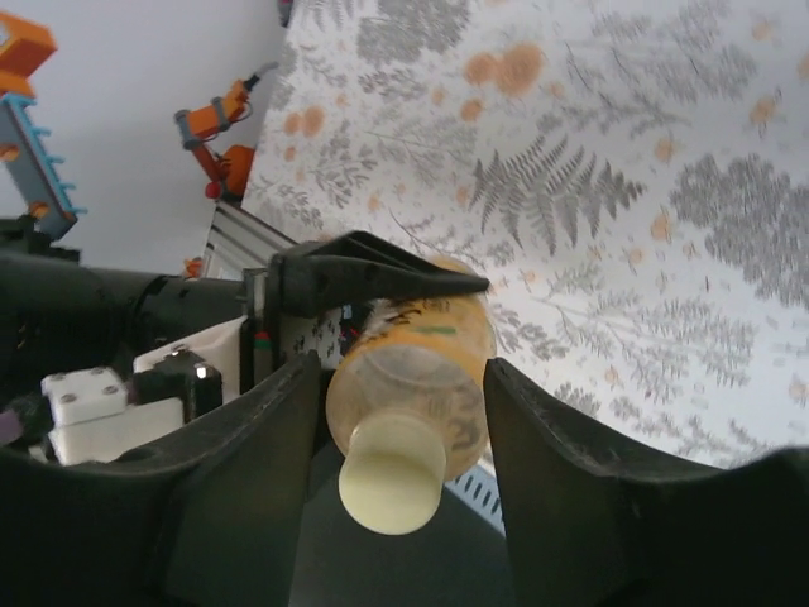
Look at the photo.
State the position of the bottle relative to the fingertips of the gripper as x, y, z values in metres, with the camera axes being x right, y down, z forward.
(0.002, 0.015, 0.003)

